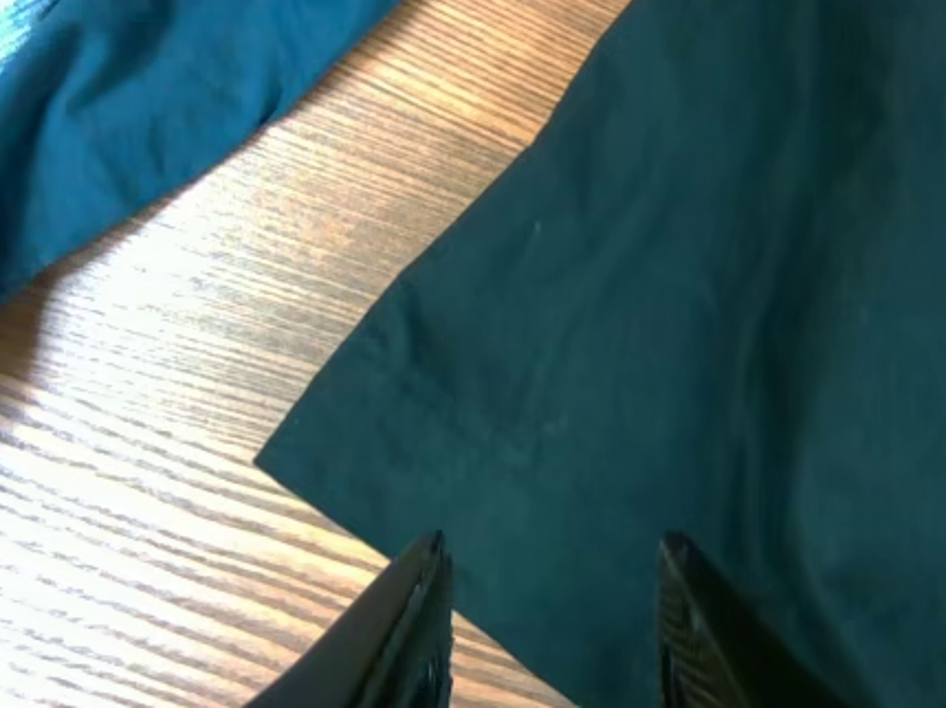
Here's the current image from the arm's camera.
### Relative to the gripper, where exactly is the dark cloth at x=199, y=29: left/right, above/below, ahead/behind? Tell me briefly.
104 millimetres to the left, 56 millimetres up and 150 millimetres forward to get there.

